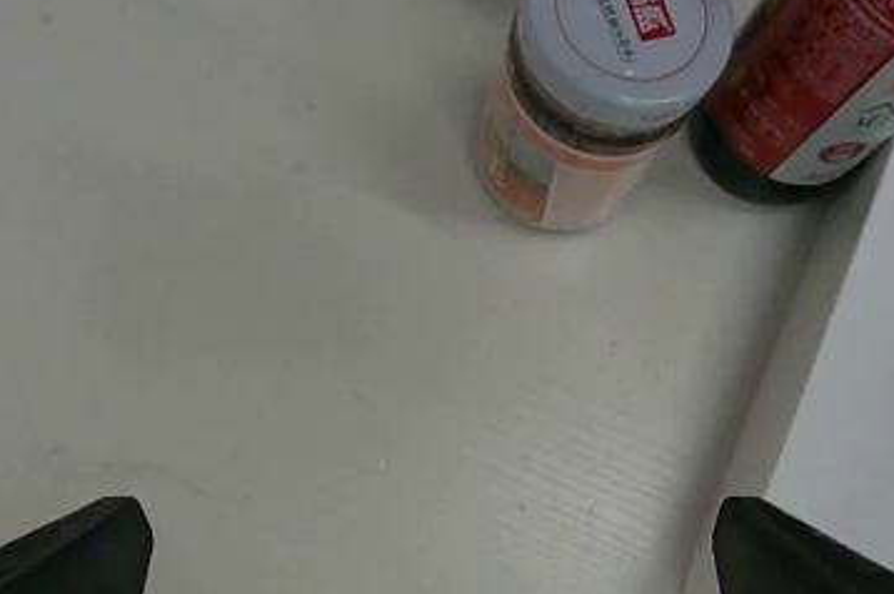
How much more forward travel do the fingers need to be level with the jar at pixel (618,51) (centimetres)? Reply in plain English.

In the pointing direction, the distance still to close between the jaws and the jar at pixel (618,51) is 16.9 cm.

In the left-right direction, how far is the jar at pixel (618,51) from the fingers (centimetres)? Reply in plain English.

Laterally, the jar at pixel (618,51) lies away from the gripper tips by 4.9 cm to the right.

